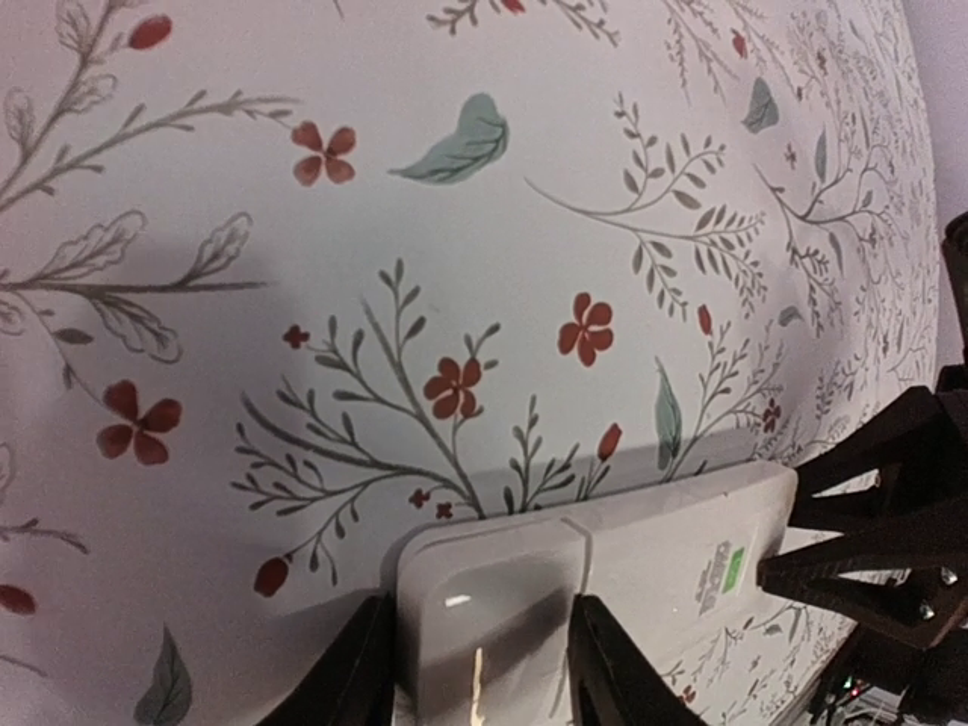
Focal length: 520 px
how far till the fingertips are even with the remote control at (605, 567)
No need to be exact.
0.01 meters in the pointing direction.
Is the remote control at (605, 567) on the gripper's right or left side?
Right, as far as I can tell.
